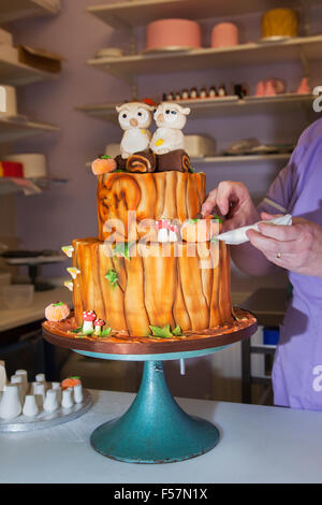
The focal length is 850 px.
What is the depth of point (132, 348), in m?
1.26
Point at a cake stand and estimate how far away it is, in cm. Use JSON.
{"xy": [155, 398], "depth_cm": 139.4}
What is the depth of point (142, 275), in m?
1.34
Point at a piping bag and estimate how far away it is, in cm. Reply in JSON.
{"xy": [242, 231], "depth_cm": 134.2}
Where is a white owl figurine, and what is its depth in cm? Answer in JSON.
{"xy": [134, 127], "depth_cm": 143.7}
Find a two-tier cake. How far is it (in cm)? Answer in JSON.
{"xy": [148, 240], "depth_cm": 137.1}
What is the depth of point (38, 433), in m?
1.41
